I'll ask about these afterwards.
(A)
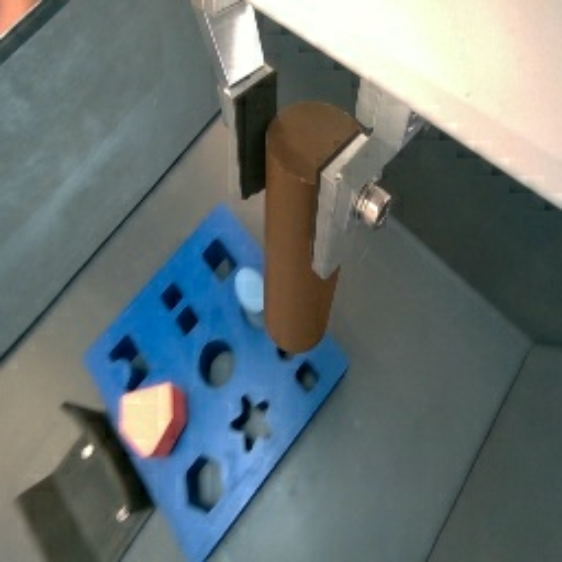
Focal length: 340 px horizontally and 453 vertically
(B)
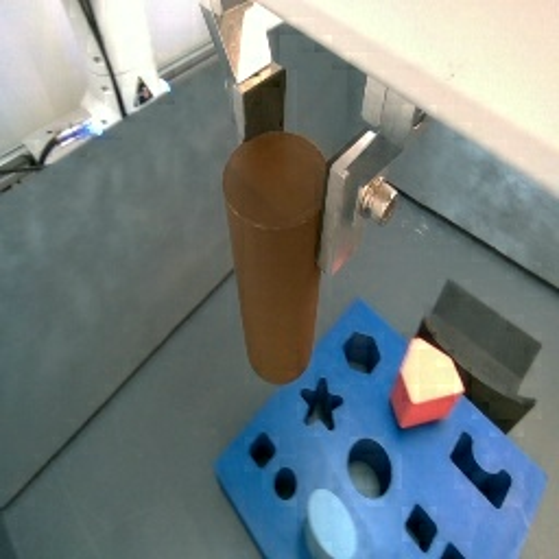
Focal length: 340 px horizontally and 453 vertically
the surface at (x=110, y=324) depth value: 418 mm
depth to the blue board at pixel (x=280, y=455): 337 mm
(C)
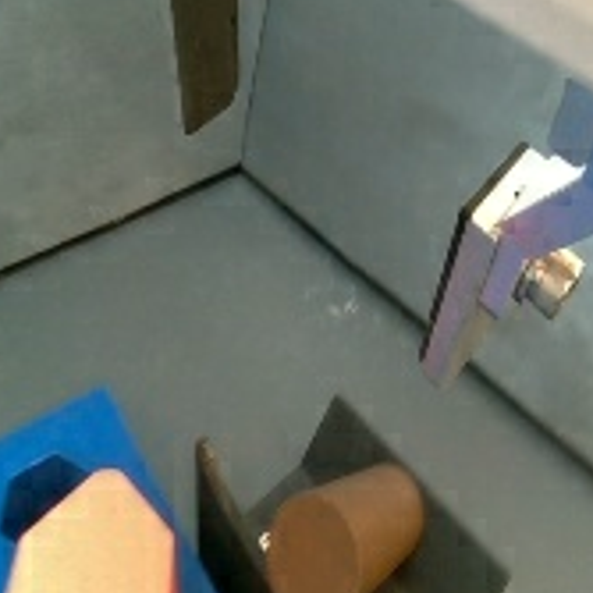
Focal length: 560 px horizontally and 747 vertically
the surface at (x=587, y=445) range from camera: 364 mm
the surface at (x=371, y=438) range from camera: 319 mm
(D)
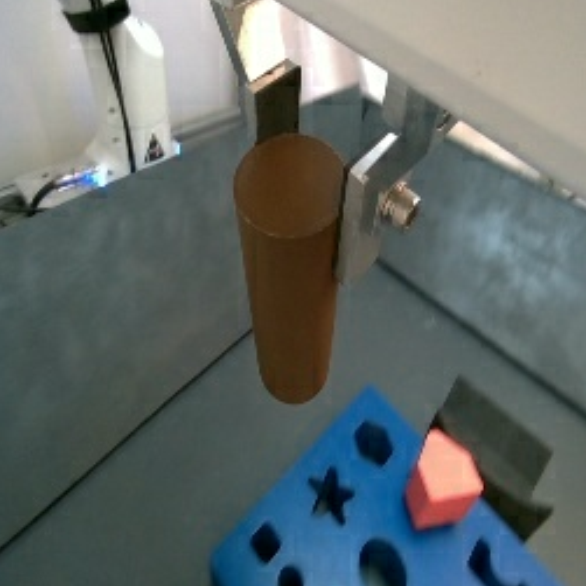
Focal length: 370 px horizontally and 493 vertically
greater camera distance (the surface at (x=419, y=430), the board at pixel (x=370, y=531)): the surface at (x=419, y=430)
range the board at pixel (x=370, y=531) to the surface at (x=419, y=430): 163 mm
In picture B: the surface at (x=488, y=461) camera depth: 331 mm
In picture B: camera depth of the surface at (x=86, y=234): 406 mm
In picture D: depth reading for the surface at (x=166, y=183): 467 mm
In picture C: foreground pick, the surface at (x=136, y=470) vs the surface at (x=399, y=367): the surface at (x=136, y=470)
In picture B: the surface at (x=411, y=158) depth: 591 mm
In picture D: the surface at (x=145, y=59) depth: 509 mm
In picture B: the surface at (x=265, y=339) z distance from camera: 172 mm
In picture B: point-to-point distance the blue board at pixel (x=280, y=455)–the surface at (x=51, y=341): 273 mm
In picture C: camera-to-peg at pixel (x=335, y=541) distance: 211 mm
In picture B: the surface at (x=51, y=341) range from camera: 383 mm
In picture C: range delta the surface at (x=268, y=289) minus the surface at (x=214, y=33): 317 mm
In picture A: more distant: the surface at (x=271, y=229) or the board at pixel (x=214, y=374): the board at pixel (x=214, y=374)
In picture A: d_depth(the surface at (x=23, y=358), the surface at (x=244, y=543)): 89 mm
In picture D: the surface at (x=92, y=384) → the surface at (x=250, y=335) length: 214 mm
